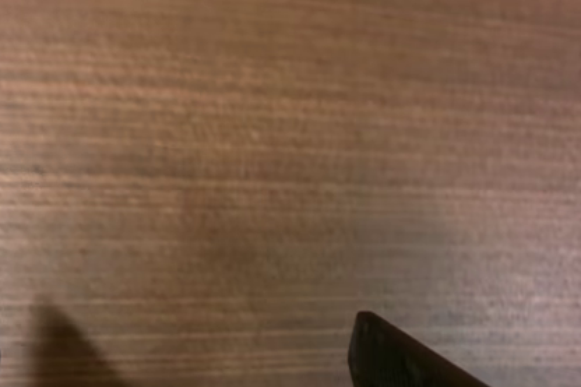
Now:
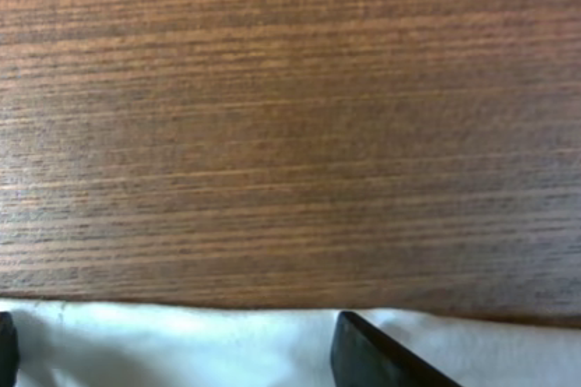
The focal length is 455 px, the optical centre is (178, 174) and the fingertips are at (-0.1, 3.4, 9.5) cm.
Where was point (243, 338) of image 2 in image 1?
out of view
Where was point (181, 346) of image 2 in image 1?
out of view
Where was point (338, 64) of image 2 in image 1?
[222, 215]
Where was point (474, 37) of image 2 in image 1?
[326, 202]
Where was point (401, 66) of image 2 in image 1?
[271, 221]
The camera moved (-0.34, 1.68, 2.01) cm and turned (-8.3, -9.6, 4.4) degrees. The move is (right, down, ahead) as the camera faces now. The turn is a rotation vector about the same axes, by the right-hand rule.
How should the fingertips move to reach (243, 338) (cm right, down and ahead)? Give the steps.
Same point in image 1: out of view, so can't triangulate
Depth ≈ 10.2 cm
Right of the camera = (x - centre x) × depth / focal length = (243 - 178) × 10.2 / 455 = 1.5 cm
Down from the camera = (y - centre y) × depth / focal length = (338 - 174) × 10.2 / 455 = 3.7 cm
Offset = (right, down, depth) - fingertips = (1.5, 3.7, 10.2) - (-0.1, 3.4, 9.5) = (1.6, 0.3, 0.7) cm
Would closing now pinch that exact spot? yes
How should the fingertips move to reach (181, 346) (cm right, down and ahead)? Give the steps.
Same point in image 1: out of view, so can't triangulate
Depth ≈ 10.3 cm
Right of the camera = (x - centre x) × depth / focal length = (181 - 178) × 10.3 / 455 = 0.1 cm
Down from the camera = (y - centre y) × depth / focal length = (346 - 174) × 10.3 / 455 = 3.9 cm
Offset = (right, down, depth) - fingertips = (0.1, 3.9, 10.3) - (-0.1, 3.4, 9.5) = (0.2, 0.5, 0.8) cm
Would closing now pinch that exact spot? yes
